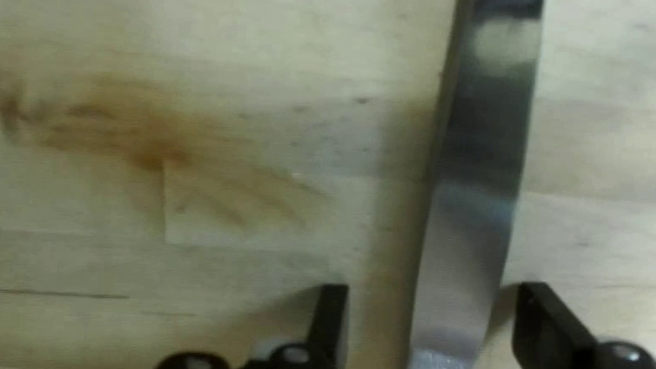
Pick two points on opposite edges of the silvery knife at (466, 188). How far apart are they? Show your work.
Actual size ≈ 2.2 cm
Endpoints: (430, 183), (518, 197)
Apparent size = √((518 − 430)² + (197 − 183)²) = 89 px
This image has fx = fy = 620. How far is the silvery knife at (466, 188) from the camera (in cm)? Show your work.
Distance from the camera = focal length × actual size ÷ apparent size = 620 × 2.2 ÷ 89 = 15.3 cm
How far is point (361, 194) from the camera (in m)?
0.149
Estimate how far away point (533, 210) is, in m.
0.154
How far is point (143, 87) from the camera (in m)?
0.132
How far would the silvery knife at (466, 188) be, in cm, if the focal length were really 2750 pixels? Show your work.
Distance from the camera = focal length × actual size ÷ apparent size = 2750 × 2.2 ÷ 89 = 68.0 cm
